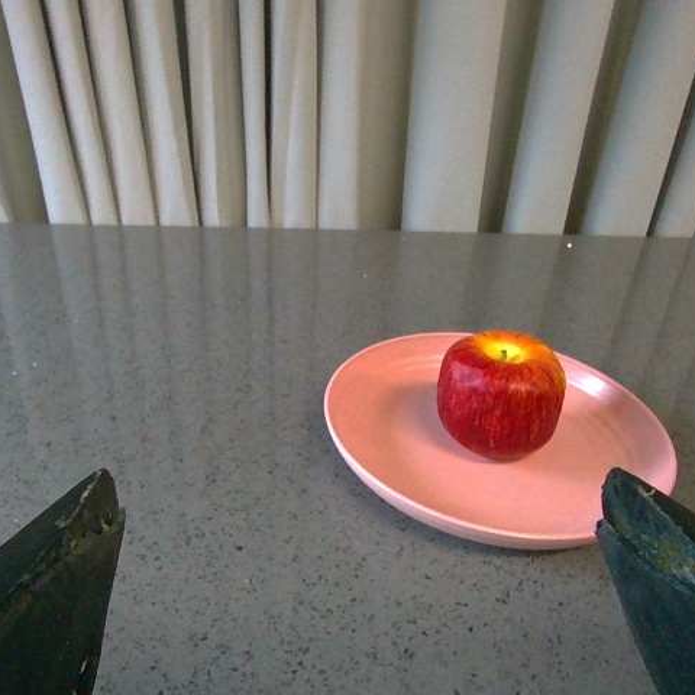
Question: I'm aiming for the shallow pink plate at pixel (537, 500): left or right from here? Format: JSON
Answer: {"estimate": "right"}

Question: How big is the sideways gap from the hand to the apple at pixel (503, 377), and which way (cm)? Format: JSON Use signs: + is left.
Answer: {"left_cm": -10.0}

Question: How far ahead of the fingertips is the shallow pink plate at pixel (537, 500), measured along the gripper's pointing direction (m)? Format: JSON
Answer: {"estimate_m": 0.155}

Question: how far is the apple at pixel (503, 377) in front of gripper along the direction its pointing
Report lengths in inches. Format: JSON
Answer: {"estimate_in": 7.1}

